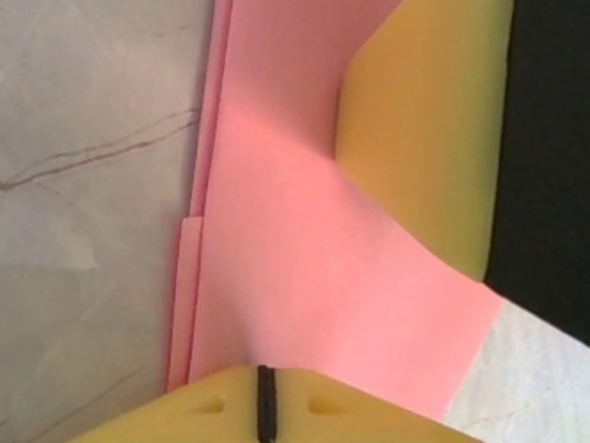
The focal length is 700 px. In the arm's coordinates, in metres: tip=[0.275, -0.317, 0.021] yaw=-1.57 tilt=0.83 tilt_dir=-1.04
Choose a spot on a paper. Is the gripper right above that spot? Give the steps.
Paper: pixel (306, 248)
Spot straight below the gripper: (244, 396)
Offset right in the picture ≈ 0.011 m
Offset up in the picture ≈ 0.019 m
Picture right, in the arm's axes = (cos(yaw), sin(yaw)) = (cos(-1.57), sin(-1.57)) = (0.001, -1.000)
Picture up, in the arm's axes = (-sin(yaw), cos(yaw)) = (1.000, 0.001)
Move = offset right × picture right + offset up × picture up = 0.011 × (0.001, -1.000) + 0.019 × (1.000, 0.001) = (0.019, -0.011) m
Goal = tip + move = (0.275, -0.317) + (0.019, -0.011) = (0.294, -0.328) m
Distance to move = √(0.019² + (-0.011)²) = 0.022 m
Lined up (within 0.02 m)? 0.022 ≥ 0.02, so no
